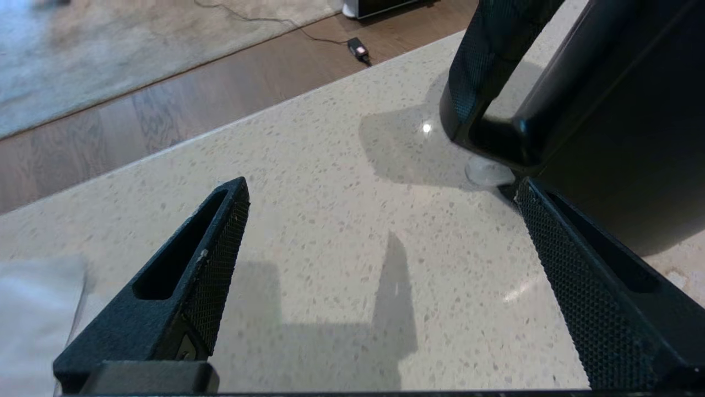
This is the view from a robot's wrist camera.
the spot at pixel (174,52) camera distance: 1.584 metres
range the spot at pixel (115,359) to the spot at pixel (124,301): 0.015 metres
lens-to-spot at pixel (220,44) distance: 1.596 metres
